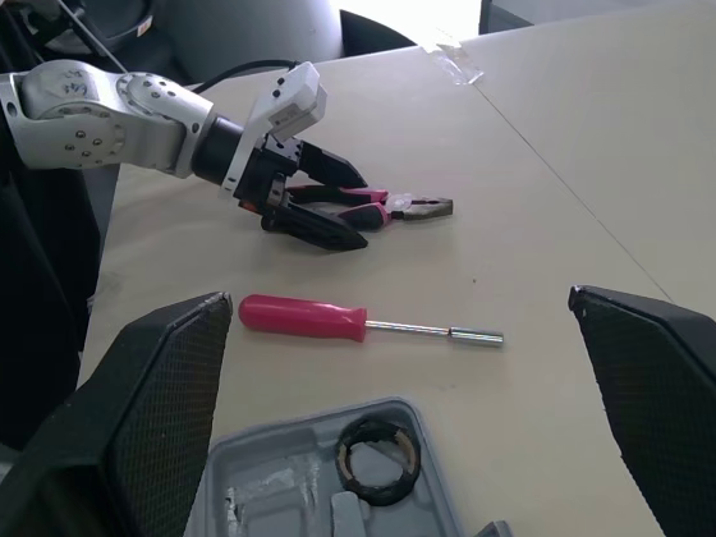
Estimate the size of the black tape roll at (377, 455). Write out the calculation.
True size ≈ 4.2 cm
Endpoints: (377, 420), (377, 505)
Size in the image = 505 - 420 = 85 px
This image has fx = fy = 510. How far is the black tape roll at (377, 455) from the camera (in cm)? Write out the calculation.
Distance = focal length · true size / size in the image = 510 · 4.2 / 85 = 25.2 cm
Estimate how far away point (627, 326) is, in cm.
8.2
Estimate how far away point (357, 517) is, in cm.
24.1
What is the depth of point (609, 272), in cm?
35.2
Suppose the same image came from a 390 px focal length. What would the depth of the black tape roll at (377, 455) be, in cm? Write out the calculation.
Distance = focal length · true size / size in the image = 390 · 4.2 / 85 = 19.3 cm
